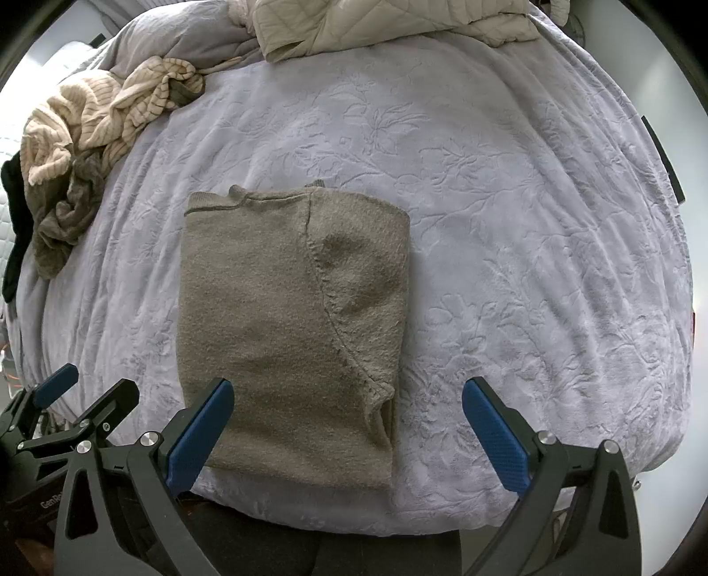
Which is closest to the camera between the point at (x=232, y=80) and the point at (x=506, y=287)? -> point at (x=506, y=287)
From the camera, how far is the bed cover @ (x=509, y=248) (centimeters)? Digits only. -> 24.1
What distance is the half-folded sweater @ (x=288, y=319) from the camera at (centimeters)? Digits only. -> 22.9
